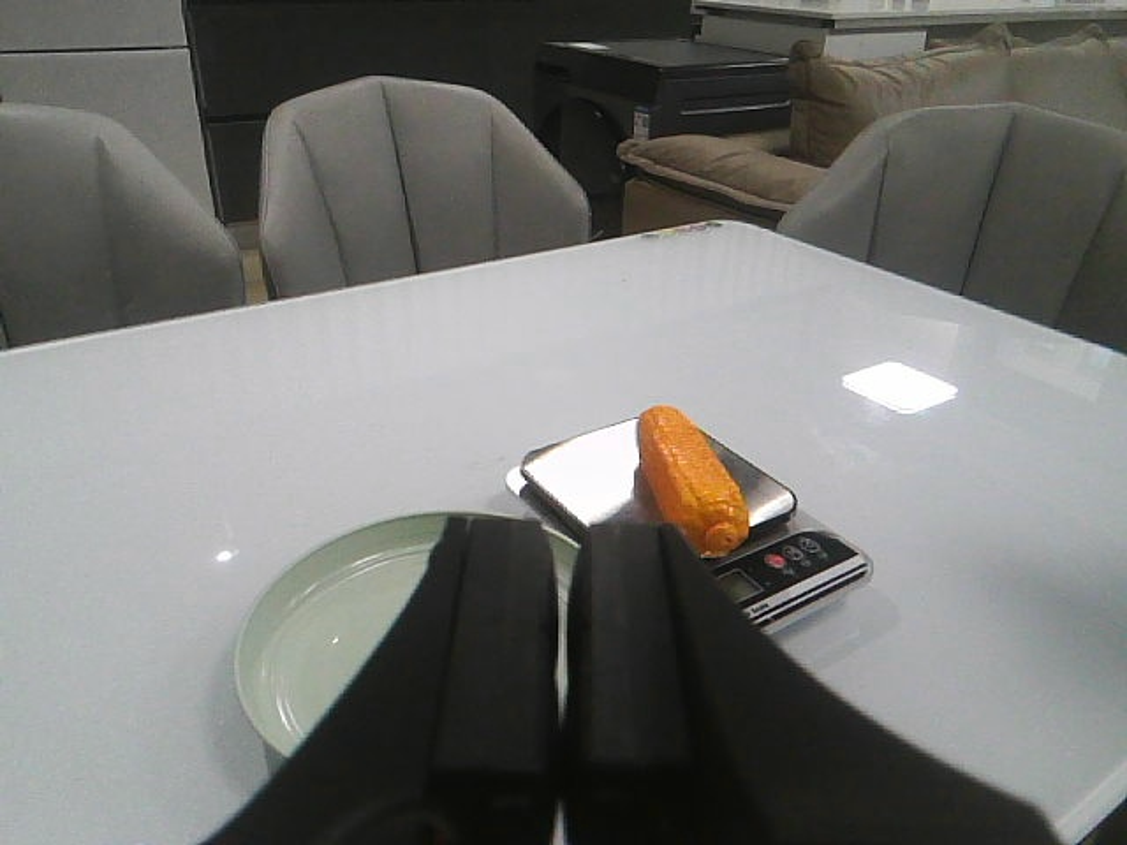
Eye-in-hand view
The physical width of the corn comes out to 4.3cm.
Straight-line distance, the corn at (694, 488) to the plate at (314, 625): 21.9cm.
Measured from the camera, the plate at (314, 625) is 46.6cm away.
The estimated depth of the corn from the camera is 47.6cm.
